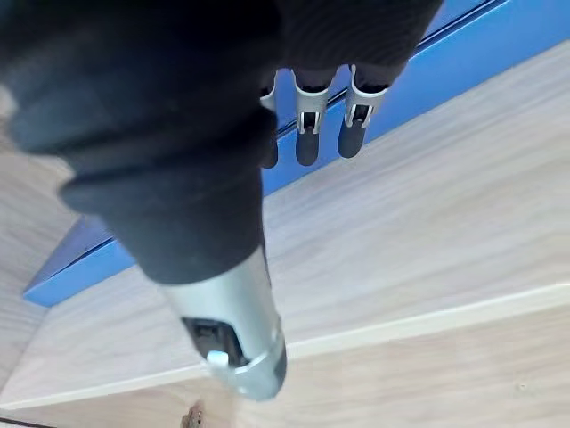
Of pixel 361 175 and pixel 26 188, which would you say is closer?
pixel 361 175

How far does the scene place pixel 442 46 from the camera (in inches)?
6.61

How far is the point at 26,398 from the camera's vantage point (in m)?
0.287

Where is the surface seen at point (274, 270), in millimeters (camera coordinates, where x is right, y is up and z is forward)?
(-1, -34, 199)

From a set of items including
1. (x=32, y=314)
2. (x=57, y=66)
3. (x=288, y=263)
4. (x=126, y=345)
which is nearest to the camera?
(x=57, y=66)

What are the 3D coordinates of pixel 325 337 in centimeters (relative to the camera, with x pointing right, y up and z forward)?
(2.8, -6.3, 15.1)

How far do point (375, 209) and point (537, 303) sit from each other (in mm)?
92

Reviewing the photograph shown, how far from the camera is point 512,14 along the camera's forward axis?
0.153 metres

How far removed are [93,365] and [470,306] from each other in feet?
1.019

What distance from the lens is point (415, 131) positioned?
7.98 inches

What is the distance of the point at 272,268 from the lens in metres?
0.202

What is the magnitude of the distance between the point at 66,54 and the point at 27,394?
409 mm

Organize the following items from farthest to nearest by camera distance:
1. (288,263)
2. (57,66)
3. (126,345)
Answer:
1. (126,345)
2. (288,263)
3. (57,66)

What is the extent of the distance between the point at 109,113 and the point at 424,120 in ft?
0.724

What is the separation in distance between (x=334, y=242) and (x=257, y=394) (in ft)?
0.380

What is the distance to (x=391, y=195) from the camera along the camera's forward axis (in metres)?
0.180

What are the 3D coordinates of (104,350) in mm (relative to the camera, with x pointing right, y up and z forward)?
(-166, -123, 263)

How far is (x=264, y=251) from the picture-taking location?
71 millimetres

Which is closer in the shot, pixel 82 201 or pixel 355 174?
pixel 82 201

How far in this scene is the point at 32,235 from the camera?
1.344 ft

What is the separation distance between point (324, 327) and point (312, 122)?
0.115 meters

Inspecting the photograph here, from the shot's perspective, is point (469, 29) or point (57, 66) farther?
point (469, 29)

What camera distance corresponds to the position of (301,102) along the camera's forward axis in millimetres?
139
